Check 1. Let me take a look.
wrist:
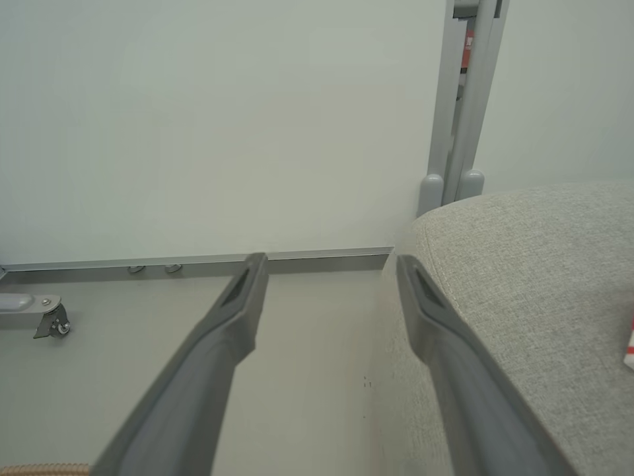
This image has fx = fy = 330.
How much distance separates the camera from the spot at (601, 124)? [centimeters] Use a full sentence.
The spot at (601, 124) lies at roughly 50.5 centimeters from the camera.
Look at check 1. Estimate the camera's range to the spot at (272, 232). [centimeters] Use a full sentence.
The spot at (272, 232) lies at roughly 64.6 centimeters from the camera.
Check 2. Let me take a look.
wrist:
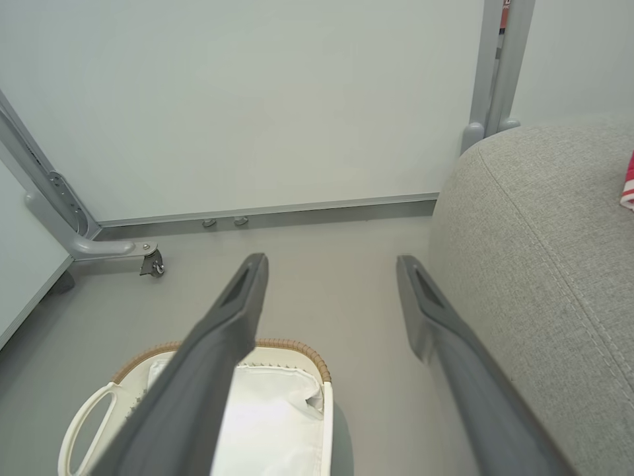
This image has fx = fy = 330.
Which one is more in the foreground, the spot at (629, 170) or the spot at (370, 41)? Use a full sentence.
Of the spot at (629, 170) and the spot at (370, 41), nearest the camera position is the spot at (629, 170).
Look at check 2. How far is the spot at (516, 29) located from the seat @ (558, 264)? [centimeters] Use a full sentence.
The direct distance between the spot at (516, 29) and the seat @ (558, 264) works out to 50.3 centimeters.
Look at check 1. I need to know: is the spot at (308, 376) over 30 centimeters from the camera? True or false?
True.
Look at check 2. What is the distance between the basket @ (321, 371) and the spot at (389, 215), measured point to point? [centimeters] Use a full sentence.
A straight line from the basket @ (321, 371) to the spot at (389, 215) would be 52.6 centimeters long.
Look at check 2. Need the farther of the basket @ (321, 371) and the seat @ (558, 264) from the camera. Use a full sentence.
Of the basket @ (321, 371) and the seat @ (558, 264), the more distant from the viewpoint is the basket.
